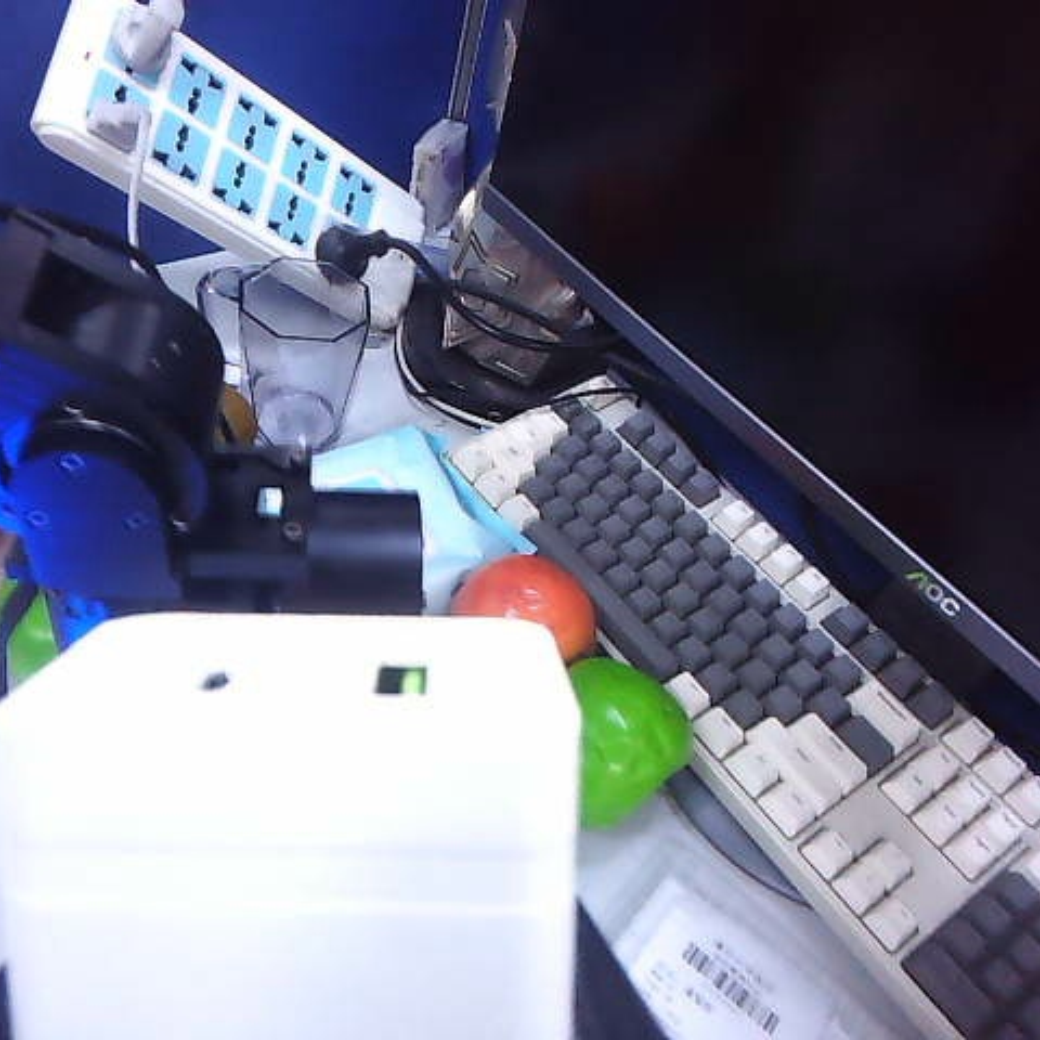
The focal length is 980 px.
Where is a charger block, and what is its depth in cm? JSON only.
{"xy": [300, 185], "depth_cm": 65.3}
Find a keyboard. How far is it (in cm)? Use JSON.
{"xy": [941, 856], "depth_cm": 46.8}
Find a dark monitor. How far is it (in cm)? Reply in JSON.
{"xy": [824, 204], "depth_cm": 37.2}
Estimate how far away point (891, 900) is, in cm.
45.6
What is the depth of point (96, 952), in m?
0.071
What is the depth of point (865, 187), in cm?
35.6
